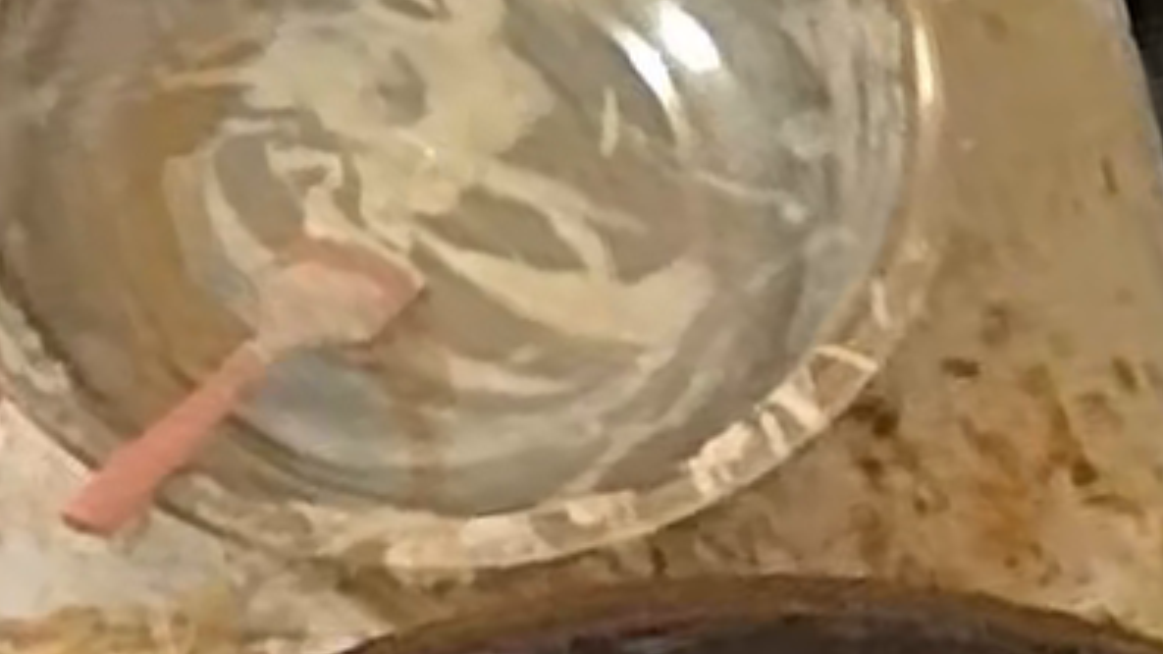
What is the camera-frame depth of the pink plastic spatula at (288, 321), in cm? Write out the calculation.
Edge pixels: (75, 528), (383, 253)
True size across the line of sight ≈ 14.8 cm
Size in the image = sqrt((383 - 75)^2 + (528 - 253)^2) = 413 px
Focal length ≈ 2310 px
Depth = focal length * true size / size in the image = 2310 * 14.8 / 413 = 82.8 cm
